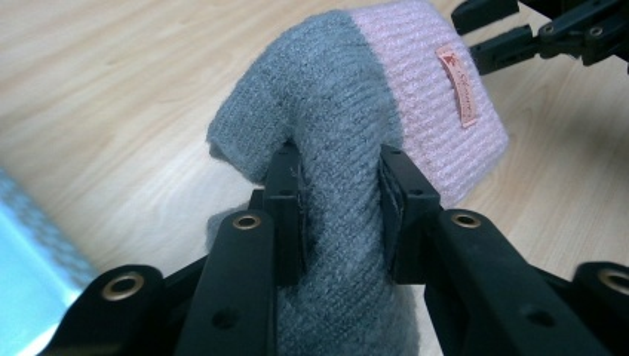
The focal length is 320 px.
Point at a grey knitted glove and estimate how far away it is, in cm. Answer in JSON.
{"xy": [347, 89], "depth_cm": 9.9}
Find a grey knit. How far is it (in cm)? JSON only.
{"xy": [310, 97], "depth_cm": 9.9}
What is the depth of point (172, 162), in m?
0.239
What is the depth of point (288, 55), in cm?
10.3
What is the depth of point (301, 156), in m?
0.101
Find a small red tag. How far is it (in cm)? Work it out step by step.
Location: (451, 61)
Opposite edges: (446, 47), (473, 122)
Apparent span = sqrt((473 - 446)^2 + (122 - 47)^2) = 80 px
Real span: about 3.3 cm
Distance from the camera = focal length * real span / apparent span = 320 * 3.3 / 80 = 13.2 cm
